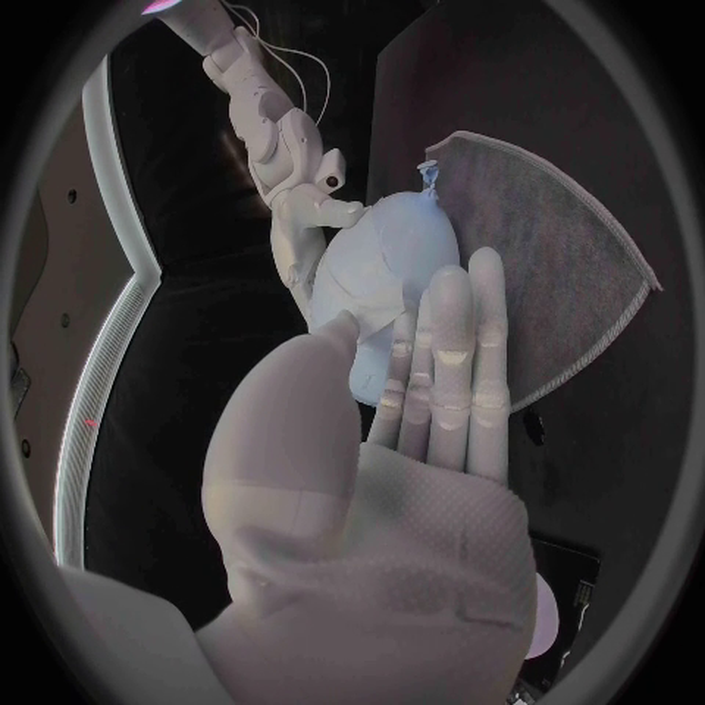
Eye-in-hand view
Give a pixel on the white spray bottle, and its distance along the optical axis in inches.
There isn't a white spray bottle in this view.

What depth does the camera see pixel column 528, row 372 at?
4.6 inches

Where in the image do you see the balloon, and how far from the camera (in inches)?
column 387, row 265, 5.5 inches

Okay, pixel column 331, row 218 versus pixel column 528, row 353: which one's closer to the camera?
pixel column 528, row 353

